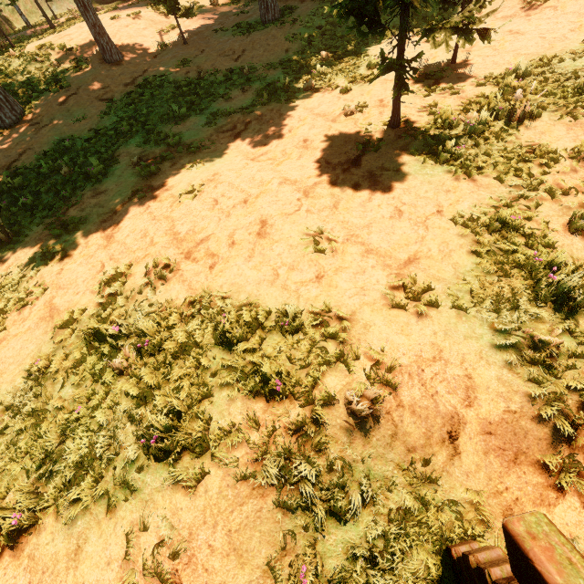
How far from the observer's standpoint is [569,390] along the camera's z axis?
382cm

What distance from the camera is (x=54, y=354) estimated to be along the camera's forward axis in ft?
17.5

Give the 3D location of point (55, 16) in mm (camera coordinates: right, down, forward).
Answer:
(-17739, -20610, 21875)

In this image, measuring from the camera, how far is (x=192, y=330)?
15.8 ft

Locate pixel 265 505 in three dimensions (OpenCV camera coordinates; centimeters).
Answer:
(-31, 254, 347)

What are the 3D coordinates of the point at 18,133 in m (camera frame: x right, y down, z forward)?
(-11.09, -6.42, 11.84)

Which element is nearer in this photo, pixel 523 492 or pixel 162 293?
pixel 523 492

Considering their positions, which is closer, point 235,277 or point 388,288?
point 388,288

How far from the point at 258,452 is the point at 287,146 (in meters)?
8.43

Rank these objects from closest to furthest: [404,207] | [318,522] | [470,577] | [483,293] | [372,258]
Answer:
1. [470,577]
2. [318,522]
3. [483,293]
4. [372,258]
5. [404,207]

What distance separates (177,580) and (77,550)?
1.32 meters

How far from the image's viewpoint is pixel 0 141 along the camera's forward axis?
11734mm

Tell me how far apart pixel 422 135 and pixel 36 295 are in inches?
404

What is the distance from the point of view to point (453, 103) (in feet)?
27.8

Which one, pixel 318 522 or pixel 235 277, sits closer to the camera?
pixel 318 522

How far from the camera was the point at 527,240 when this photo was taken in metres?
5.07

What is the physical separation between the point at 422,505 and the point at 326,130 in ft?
31.2

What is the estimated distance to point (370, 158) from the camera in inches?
302

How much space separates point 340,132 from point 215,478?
360 inches

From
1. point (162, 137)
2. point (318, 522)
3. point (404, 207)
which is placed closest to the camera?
point (318, 522)

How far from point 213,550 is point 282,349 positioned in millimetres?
2431

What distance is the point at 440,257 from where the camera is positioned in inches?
209

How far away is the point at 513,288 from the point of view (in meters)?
4.65
